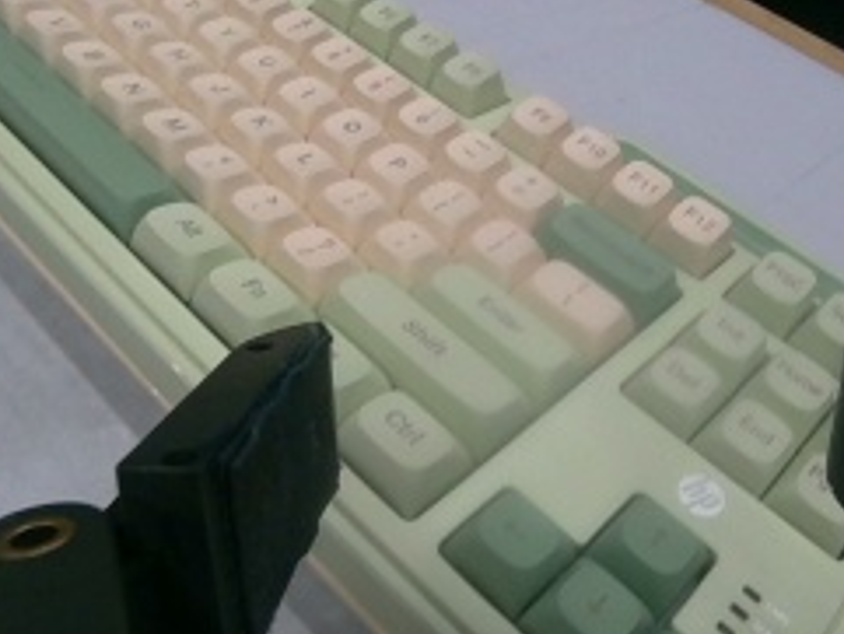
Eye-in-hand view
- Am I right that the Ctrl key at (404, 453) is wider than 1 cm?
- Yes
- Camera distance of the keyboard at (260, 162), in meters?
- ~0.195 m
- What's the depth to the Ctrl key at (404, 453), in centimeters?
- ~14.3 cm
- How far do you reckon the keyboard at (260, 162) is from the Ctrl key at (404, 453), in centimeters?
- ~9.7 cm
